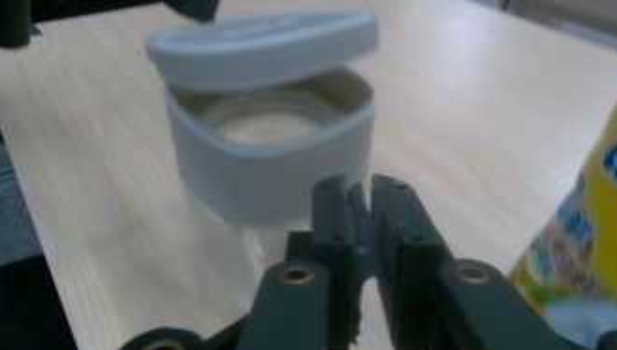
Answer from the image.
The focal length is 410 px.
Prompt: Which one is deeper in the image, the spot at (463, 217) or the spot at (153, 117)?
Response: The spot at (153, 117)

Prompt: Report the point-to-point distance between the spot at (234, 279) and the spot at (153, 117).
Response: Approximately 17.7 cm

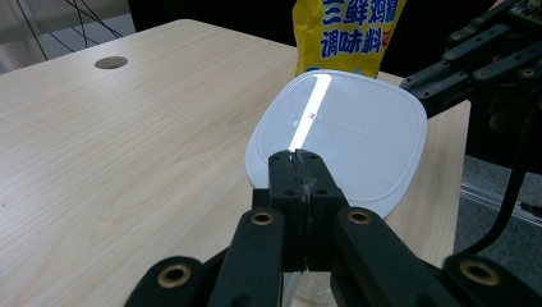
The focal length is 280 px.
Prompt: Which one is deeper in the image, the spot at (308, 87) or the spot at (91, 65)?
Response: The spot at (91, 65)

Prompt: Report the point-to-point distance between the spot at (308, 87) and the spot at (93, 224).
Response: Approximately 20.2 cm

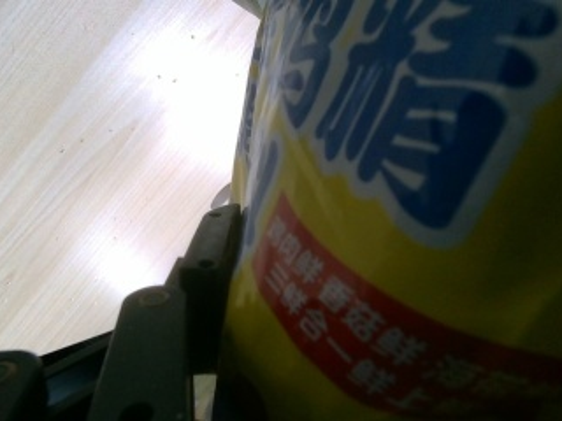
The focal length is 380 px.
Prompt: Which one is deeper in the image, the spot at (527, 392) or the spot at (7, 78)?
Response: The spot at (7, 78)

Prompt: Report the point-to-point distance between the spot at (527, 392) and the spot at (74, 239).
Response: Approximately 27.9 cm

